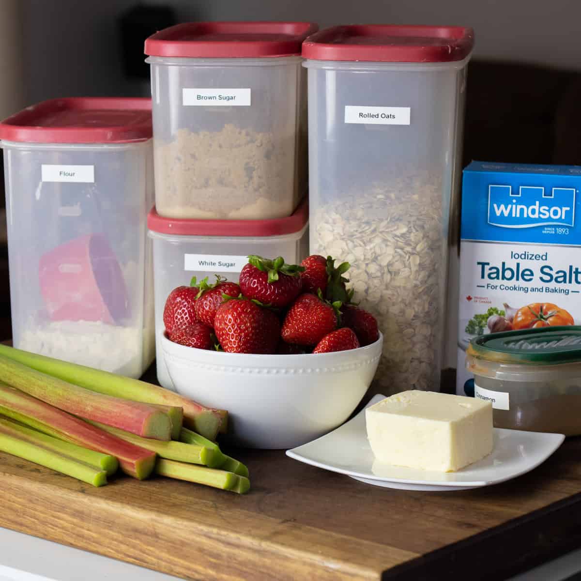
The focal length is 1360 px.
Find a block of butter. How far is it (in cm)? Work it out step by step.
Location: (429, 430)
Edge pixels: (368, 429), (491, 432)
Size in pixels = √((491 - 368)² + (432 - 429)²) = 123 px
Physical size ≈ 7.8 cm
Distance = focal length · physical size / size in pixels = 1360 · 7.8 / 123 = 86.2 cm
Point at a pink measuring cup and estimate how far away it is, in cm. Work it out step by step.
Location: (84, 282)
Edge pixels: (49, 252), (123, 317)
Size in pixels = √((123 - 49)² + (317 - 252)²) = 98 px
Physical size ≈ 7.9 cm
Distance = focal length · physical size / size in pixels = 1360 · 7.9 / 98 = 109.6 cm
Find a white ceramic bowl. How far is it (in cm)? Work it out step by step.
Location: (275, 389)
Edge pixels: (174, 384), (363, 393)
Size in pixels = √((363 - 174)² + (393 - 384)²) = 189 px
Physical size ≈ 12.8 cm
Distance = focal length · physical size / size in pixels = 1360 · 12.8 / 189 = 92.1 cm
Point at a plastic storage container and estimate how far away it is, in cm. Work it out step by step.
Location: (389, 176)
Edge pixels: (378, 25), (404, 389)
Size in pixels = √((404 - 378)² + (389 - 25)²) = 365 px
Physical size ≈ 26.8 cm
Distance = focal length · physical size / size in pixels = 1360 · 26.8 / 365 = 99.9 cm
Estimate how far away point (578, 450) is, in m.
0.934
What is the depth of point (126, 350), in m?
1.101
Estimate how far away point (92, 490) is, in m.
0.867
